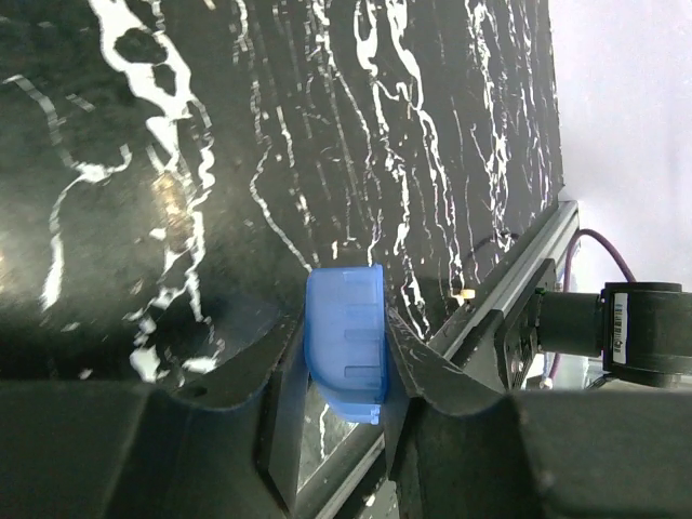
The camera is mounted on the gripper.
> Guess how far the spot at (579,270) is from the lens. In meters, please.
Around 0.687 m
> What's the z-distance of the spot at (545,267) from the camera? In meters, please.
Around 0.480 m
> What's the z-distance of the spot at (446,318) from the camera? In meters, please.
Around 0.297 m
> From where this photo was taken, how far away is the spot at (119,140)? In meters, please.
Around 0.124 m
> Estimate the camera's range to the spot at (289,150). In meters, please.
Around 0.178 m
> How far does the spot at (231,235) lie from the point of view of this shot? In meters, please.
Around 0.156 m
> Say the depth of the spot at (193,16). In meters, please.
Around 0.143 m
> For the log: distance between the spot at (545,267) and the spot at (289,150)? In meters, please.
Around 0.396 m
